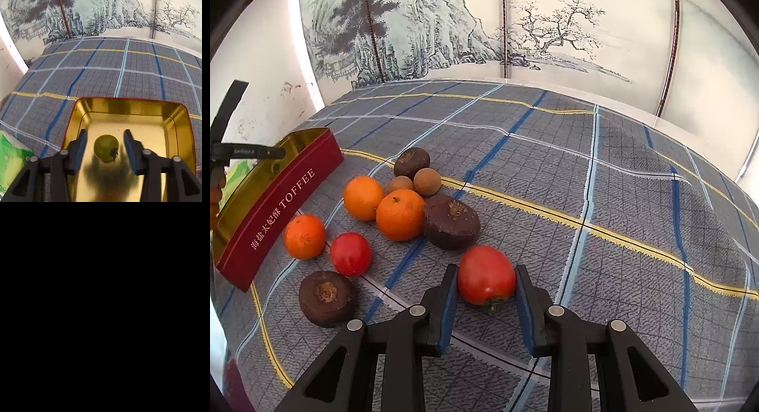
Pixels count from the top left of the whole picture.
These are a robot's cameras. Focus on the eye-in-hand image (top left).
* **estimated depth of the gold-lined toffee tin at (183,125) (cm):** 12.3
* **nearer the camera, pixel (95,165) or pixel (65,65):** pixel (95,165)
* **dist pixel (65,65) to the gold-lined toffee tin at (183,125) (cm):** 33.5
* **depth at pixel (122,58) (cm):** 29.1
